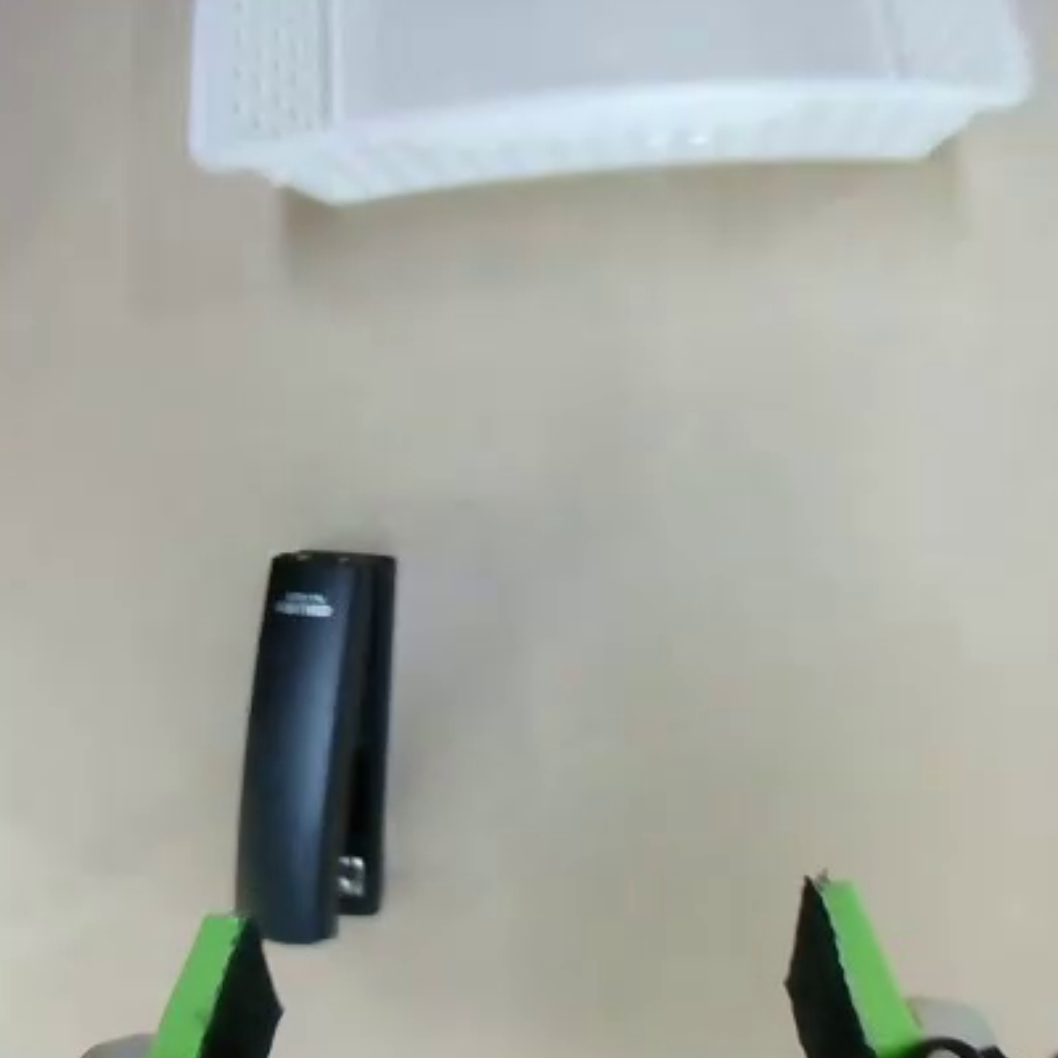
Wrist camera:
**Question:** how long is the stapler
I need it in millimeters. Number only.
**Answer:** 113

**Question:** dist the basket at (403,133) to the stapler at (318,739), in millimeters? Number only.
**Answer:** 165

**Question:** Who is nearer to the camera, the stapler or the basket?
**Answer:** basket

